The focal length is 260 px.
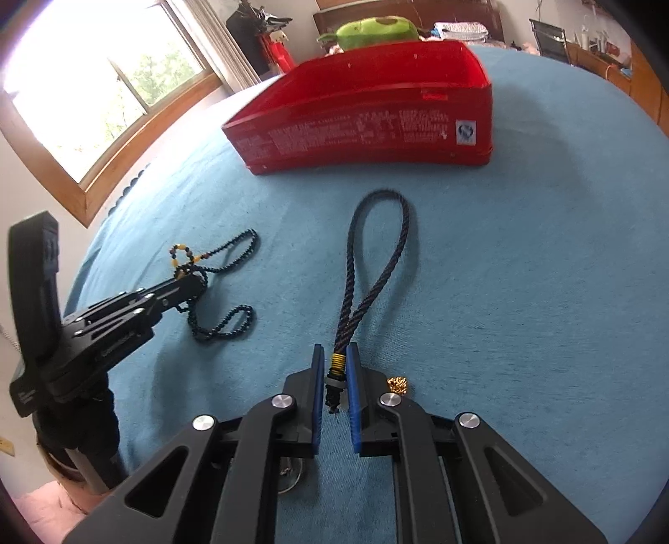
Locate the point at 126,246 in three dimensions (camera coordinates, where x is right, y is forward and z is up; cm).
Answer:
(-34.7, 32.3, 6.4)

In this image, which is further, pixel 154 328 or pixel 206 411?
pixel 154 328

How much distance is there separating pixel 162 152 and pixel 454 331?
866 millimetres

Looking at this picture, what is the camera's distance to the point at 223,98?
1.47m

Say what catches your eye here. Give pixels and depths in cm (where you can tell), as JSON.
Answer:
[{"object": "bed", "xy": [543, 250], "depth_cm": 11.6}, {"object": "small gold trinket", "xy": [396, 385]}]

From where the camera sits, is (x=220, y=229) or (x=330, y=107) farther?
(x=220, y=229)

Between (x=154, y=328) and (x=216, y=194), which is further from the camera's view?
(x=216, y=194)

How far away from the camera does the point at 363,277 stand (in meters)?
0.15

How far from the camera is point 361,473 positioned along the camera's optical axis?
0.10m

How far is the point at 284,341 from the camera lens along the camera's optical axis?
14.8 centimetres

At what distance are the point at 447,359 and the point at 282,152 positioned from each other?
0.22 m

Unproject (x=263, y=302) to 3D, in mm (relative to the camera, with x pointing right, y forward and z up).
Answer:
(-47, 167, -12)

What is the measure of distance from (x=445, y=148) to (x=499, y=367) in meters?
0.15

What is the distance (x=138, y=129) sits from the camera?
99.9 cm

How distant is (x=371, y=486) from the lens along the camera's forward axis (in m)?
0.10

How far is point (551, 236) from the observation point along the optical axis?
118 mm

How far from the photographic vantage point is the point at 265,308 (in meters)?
0.16

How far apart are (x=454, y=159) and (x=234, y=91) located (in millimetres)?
2098
